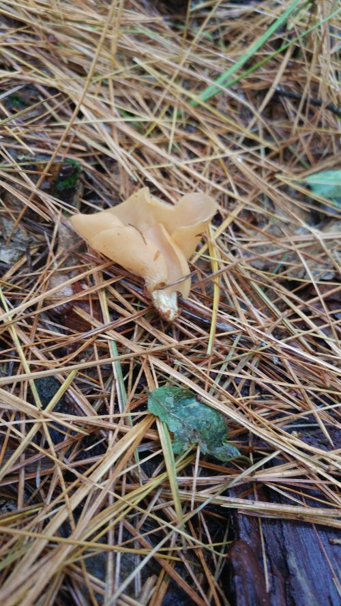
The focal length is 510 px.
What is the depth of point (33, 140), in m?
0.229
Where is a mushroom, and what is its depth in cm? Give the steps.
Pixel: (151, 240)
Edges: (79, 213), (189, 256)
Size in the image = √((189 - 79)² + (256 - 213)²) = 118 px
Physical size ≈ 4.8 cm
Depth = focal length · physical size / size in the image = 510 · 4.8 / 118 = 20.7 cm
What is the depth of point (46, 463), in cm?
17.4
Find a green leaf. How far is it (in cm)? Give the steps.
Pixel: (191, 422)
Edges: (153, 391), (236, 457)
Size in the image = √((236 - 153)² + (457 - 391)²) = 106 px
Physical size ≈ 3.8 cm
Depth = focal length · physical size / size in the image = 510 · 3.8 / 106 = 18.3 cm
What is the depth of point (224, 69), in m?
0.281
